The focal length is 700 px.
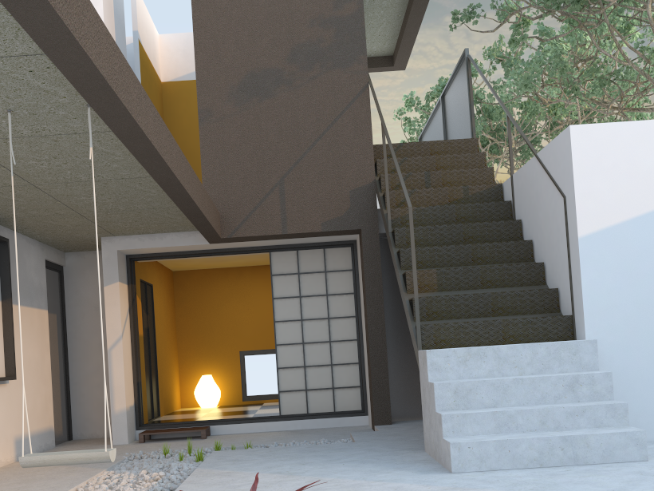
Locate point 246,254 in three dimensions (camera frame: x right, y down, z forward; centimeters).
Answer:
(-96, 11, 834)

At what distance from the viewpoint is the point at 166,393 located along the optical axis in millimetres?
9255

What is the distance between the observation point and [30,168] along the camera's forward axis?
4.80 metres

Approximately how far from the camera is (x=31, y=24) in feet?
8.46

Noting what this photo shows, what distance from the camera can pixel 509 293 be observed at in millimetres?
5407

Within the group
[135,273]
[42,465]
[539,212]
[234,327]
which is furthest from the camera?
[234,327]

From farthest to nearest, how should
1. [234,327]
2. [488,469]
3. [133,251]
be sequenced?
[234,327]
[133,251]
[488,469]

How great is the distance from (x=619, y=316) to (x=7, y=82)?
4.09 metres

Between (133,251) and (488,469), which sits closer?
(488,469)

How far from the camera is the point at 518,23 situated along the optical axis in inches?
321

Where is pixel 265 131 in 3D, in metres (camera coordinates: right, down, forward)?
(-0.63, -1.14, 7.32)

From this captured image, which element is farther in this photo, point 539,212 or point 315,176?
point 315,176

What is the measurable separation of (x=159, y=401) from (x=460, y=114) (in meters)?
5.09

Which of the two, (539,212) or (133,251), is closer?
(539,212)

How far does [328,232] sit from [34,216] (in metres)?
2.81

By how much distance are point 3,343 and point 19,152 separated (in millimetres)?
2497

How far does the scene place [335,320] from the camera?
7818 millimetres

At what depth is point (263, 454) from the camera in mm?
5289

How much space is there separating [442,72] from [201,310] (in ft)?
39.9

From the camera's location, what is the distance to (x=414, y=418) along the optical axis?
7324 millimetres

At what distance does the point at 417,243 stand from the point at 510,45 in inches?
142

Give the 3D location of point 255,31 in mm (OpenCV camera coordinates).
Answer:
(-731, -2151, 7471)

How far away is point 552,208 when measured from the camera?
218 inches
